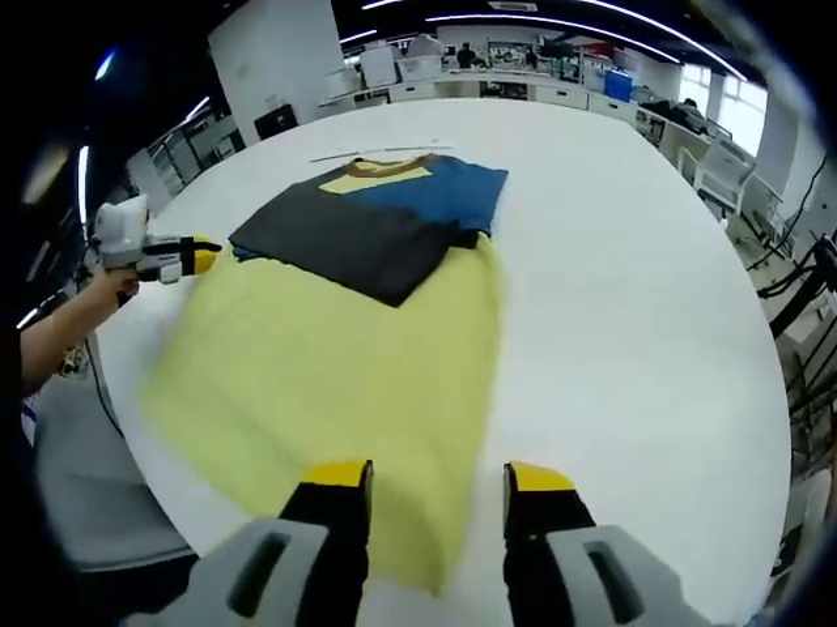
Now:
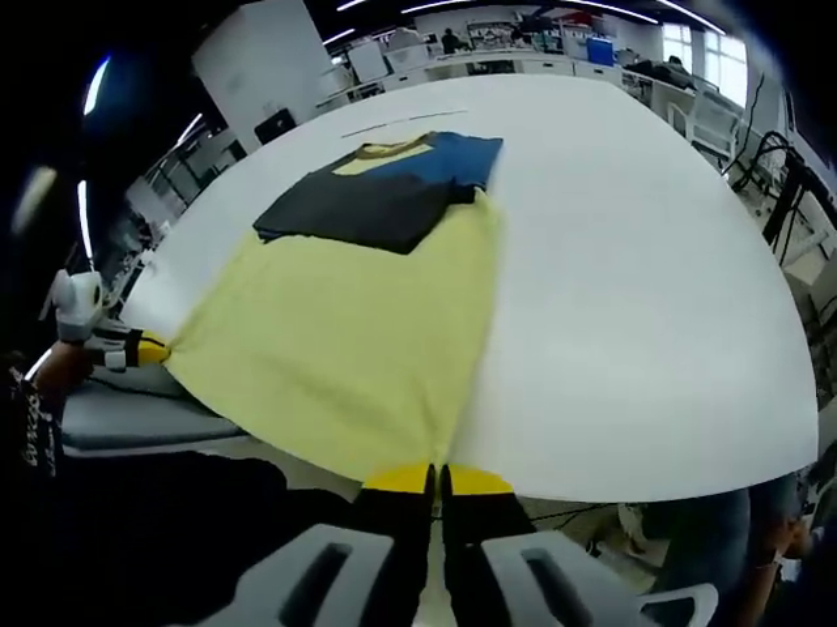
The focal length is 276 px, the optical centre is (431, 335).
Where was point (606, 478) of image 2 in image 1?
out of view
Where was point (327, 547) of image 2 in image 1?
on the gripper
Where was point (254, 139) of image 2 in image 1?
[253, 131]
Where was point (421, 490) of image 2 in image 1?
on the gripper
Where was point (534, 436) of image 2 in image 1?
out of view
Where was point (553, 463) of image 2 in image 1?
out of view
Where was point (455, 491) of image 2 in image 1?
on the gripper
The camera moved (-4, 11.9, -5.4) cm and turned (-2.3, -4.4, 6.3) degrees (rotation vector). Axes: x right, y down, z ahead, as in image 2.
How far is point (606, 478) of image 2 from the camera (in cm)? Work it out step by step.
Match in image 1: out of view, so can't triangulate
Depth by eye ≈ 10.3 cm
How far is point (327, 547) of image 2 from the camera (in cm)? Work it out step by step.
Match in image 1: it moves with the camera, so can't triangulate
Depth by eye ≈ 5.0 cm
